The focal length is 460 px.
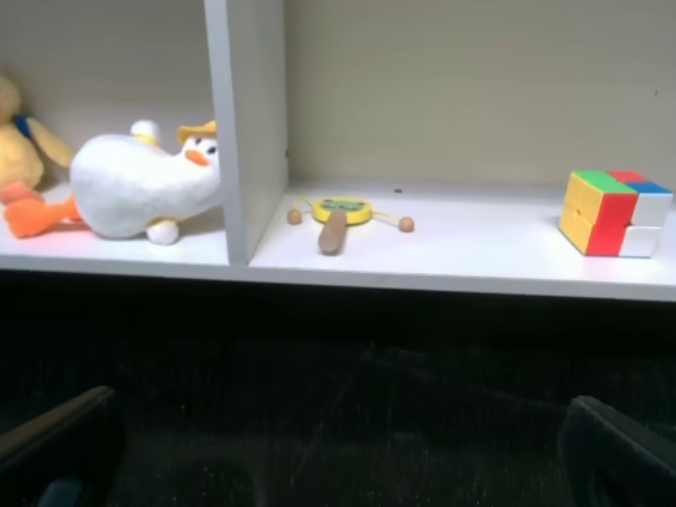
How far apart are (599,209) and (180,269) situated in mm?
293

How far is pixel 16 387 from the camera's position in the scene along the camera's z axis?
341 millimetres

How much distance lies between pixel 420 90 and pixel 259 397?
30.4 cm

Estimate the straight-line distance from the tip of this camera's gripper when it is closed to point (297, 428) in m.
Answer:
0.224

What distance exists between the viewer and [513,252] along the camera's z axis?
33.6 centimetres

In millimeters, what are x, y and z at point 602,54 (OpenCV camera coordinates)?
(234, -177, 406)

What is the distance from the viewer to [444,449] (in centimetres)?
28.9

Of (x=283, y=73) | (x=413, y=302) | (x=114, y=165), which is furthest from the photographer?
(x=413, y=302)

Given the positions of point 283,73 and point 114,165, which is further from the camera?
point 283,73

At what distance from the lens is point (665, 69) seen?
0.408 m

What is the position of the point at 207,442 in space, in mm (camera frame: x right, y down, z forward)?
(-83, 121, 294)

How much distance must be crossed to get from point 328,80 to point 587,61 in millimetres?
233

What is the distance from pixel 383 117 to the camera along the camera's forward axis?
44.3 centimetres

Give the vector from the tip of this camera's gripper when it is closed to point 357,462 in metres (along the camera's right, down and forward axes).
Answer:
(0.010, 0.097, 0.182)

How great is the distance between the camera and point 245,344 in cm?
38.2

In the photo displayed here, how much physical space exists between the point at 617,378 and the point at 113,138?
0.411 metres

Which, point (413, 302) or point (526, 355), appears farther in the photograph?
point (413, 302)

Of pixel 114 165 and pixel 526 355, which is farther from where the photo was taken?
pixel 526 355

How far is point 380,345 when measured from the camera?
382 mm

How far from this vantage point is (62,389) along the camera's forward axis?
338mm

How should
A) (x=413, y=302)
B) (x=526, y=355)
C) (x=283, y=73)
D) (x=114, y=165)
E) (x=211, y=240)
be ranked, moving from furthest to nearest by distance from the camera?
(x=413, y=302)
(x=283, y=73)
(x=526, y=355)
(x=211, y=240)
(x=114, y=165)

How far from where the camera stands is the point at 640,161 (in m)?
0.447

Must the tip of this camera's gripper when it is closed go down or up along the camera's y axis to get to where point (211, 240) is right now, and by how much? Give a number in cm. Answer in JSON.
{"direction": "up", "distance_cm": 4.1}

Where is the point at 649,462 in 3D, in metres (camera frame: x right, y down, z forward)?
(0.049, 0.033, 0.072)

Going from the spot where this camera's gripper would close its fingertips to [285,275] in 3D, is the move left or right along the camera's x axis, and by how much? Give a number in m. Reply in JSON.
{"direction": "left", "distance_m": 0.037}

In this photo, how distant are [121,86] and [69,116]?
6.4cm

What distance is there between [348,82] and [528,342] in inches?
11.10
